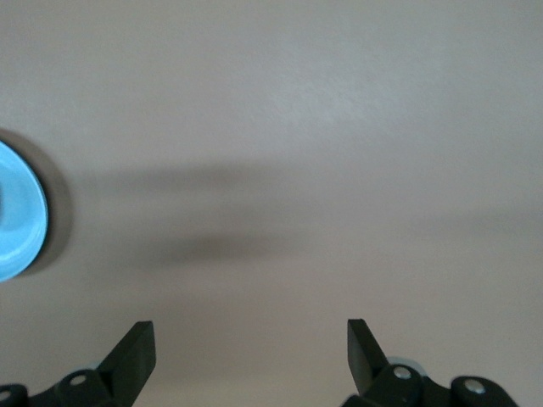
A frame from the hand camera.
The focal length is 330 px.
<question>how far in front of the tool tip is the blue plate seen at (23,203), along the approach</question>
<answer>25.7 centimeters</answer>
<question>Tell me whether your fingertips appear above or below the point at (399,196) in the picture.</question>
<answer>below</answer>
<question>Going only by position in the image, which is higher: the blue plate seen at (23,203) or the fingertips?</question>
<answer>the blue plate seen at (23,203)</answer>
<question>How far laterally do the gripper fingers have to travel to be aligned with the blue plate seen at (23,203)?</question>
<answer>left: 30.4 centimeters</answer>
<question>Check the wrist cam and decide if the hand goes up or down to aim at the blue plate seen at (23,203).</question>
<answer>up</answer>
